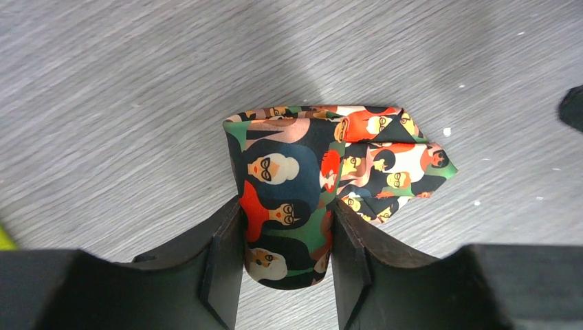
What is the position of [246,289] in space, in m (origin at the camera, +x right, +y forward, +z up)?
(-0.033, 0.214, -0.090)

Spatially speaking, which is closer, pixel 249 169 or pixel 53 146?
pixel 249 169

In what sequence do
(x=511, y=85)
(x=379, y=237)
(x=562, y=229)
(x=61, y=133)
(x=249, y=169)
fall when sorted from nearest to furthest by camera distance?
(x=379, y=237)
(x=249, y=169)
(x=61, y=133)
(x=511, y=85)
(x=562, y=229)

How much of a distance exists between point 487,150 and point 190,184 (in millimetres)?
198

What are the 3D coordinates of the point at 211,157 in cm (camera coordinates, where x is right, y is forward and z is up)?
(-4.9, 18.1, 0.5)

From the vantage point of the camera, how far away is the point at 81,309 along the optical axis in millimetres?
35

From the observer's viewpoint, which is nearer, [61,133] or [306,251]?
[306,251]

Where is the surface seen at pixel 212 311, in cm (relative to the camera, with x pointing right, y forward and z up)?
(-2.1, 7.8, -3.8)

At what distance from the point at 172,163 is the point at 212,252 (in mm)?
115

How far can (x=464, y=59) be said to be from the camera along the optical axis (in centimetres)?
18.0

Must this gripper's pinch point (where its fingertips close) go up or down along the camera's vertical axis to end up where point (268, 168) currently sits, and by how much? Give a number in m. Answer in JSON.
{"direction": "up", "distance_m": 0.017}

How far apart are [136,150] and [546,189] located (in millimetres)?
284

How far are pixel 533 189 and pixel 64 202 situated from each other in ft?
1.04

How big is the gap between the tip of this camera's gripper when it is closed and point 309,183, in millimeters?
41

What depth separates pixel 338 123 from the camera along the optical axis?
4.61 inches

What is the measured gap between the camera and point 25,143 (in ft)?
0.55

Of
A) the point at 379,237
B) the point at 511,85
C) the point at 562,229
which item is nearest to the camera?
the point at 379,237

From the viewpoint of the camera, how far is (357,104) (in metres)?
0.18

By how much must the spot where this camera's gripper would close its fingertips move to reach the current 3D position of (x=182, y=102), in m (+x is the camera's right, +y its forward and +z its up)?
(-0.059, 0.020, 0.055)

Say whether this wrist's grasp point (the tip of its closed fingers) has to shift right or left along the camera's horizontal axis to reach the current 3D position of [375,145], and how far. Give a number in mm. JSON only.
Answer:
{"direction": "right", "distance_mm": 54}

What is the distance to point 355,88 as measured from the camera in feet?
0.58

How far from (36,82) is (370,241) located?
187 millimetres

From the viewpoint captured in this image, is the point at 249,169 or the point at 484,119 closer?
the point at 249,169

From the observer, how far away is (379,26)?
16.8 centimetres

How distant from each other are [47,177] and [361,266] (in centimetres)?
19.2

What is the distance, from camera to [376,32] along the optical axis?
16.9 centimetres

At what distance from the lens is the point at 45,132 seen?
16.6 centimetres
